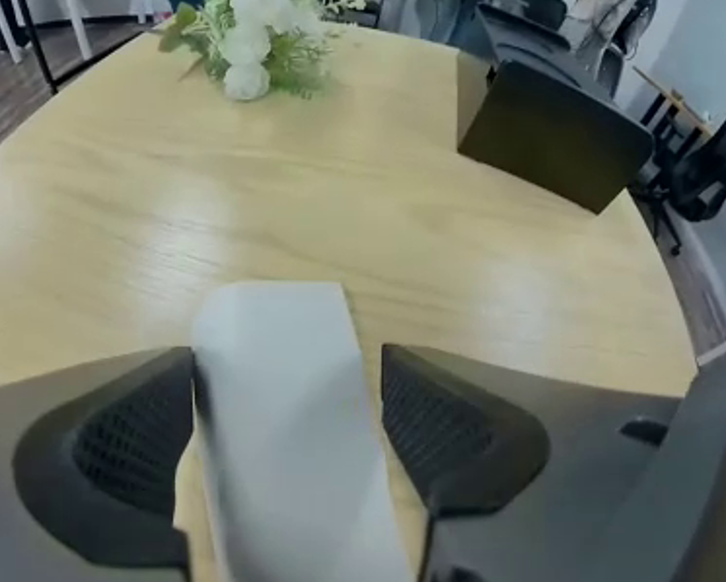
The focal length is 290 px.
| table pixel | <141, 199> |
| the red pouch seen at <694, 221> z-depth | Not found |
